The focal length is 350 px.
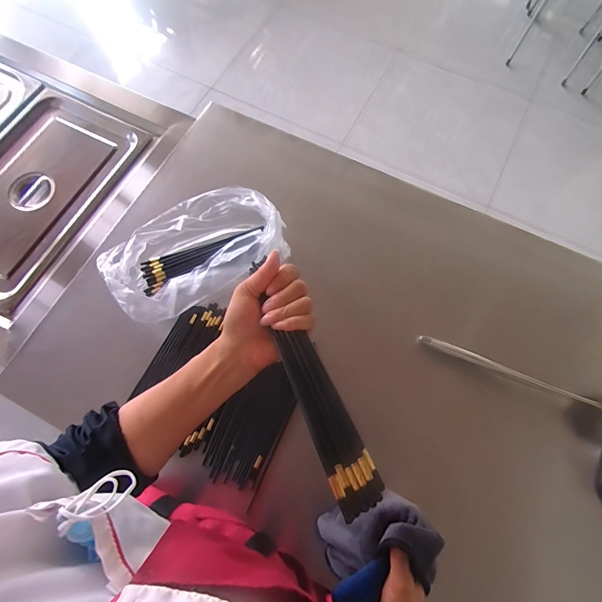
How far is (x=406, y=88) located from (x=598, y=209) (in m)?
1.160

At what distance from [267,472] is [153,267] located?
1.478 feet

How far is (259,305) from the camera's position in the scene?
1.237 ft

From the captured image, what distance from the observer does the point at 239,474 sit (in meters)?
0.606

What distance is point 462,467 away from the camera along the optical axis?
75.8cm

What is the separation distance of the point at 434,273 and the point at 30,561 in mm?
737

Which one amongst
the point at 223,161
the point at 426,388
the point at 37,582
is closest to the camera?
the point at 37,582

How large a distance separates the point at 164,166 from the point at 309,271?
415 millimetres

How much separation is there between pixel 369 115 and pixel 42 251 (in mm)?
1674

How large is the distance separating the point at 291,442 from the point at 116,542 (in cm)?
39.7

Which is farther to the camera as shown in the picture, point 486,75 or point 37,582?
point 486,75

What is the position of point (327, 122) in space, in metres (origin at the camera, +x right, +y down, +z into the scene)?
(0.152, -1.029, 2.078)

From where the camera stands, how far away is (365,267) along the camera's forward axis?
77.4 centimetres

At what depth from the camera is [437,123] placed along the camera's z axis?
1.896m

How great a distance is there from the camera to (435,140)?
73.42 inches

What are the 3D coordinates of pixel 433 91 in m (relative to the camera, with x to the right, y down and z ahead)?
(0.731, -1.156, 2.001)

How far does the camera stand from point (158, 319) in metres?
0.643

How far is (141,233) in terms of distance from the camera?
676mm

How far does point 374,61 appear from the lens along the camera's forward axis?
2161 millimetres

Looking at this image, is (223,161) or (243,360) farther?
(223,161)

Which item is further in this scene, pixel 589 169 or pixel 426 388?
pixel 589 169

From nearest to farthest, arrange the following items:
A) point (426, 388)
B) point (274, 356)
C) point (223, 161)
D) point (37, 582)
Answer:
point (37, 582), point (274, 356), point (426, 388), point (223, 161)

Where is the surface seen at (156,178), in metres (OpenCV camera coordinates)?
(-0.332, -0.278, 0.810)
